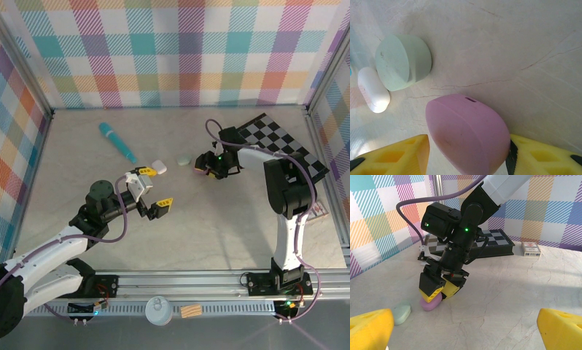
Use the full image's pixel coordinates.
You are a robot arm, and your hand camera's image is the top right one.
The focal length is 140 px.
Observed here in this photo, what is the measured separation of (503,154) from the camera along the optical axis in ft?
0.243

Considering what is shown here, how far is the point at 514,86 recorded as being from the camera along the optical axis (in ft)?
0.264

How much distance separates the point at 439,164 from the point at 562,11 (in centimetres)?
16.6

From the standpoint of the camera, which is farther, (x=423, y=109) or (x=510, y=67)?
(x=423, y=109)

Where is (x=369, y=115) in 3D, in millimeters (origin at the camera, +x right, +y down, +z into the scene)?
(-183, 52, 273)

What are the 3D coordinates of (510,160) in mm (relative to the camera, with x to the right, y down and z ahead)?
(27, 41, 81)

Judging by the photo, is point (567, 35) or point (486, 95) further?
point (486, 95)

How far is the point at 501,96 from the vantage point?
8.7 cm

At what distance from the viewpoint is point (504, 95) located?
0.086m

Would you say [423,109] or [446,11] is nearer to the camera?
[446,11]

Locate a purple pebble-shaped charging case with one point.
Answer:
(466,136)

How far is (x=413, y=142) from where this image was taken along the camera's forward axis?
79 millimetres

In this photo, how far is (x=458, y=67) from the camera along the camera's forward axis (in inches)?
4.06

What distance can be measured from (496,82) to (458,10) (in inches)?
2.04

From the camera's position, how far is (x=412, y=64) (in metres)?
0.101

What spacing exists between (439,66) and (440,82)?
13mm

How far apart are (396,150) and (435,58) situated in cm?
7.2

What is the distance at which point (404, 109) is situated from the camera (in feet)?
0.572
